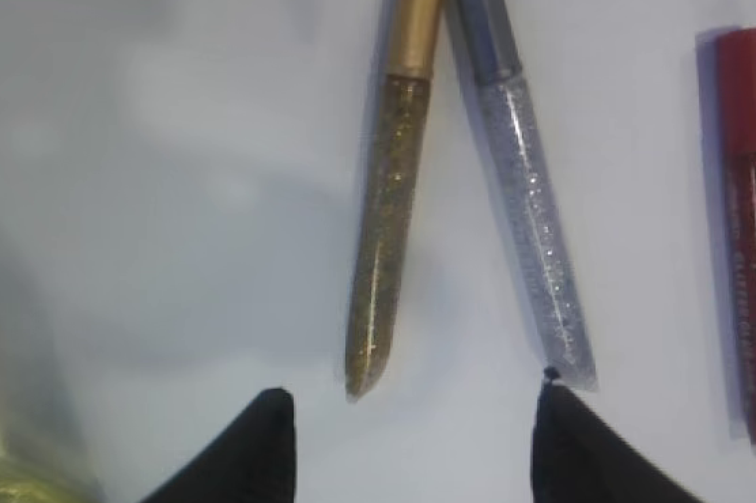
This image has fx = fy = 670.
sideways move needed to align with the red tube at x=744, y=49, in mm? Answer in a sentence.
Taken left-right from the claw, the red tube at x=744, y=49 is located 88 mm to the right.
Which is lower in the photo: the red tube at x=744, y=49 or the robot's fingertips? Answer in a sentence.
In the photo, the robot's fingertips appear lower than the red tube at x=744, y=49.
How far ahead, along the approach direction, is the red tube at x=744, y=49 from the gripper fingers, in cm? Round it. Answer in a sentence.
Ignoring sideways offset, the red tube at x=744, y=49 is ahead of the fingertips along the approach axis by 9 cm.
